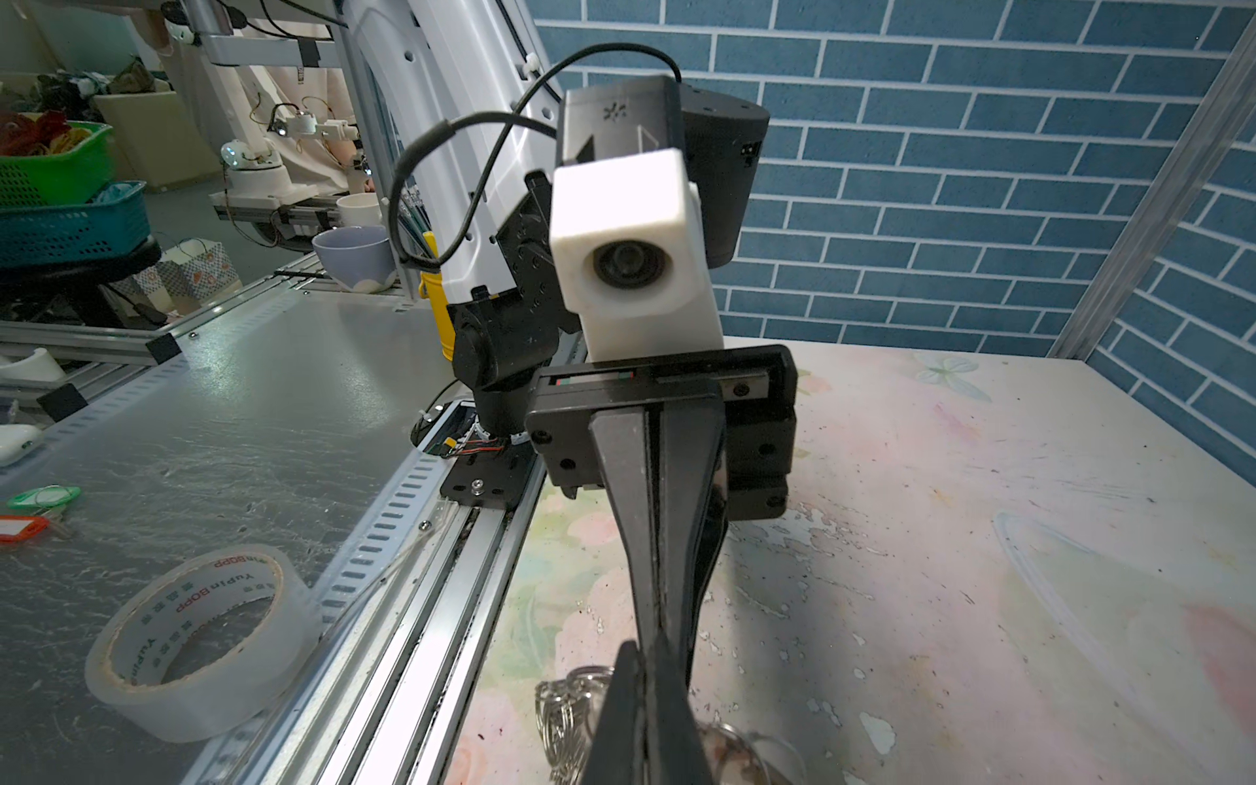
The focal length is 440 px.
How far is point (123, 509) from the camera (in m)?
0.374
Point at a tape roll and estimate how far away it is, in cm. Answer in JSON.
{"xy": [193, 707], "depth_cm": 23.8}
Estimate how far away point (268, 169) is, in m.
0.977
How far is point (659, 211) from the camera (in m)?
0.086
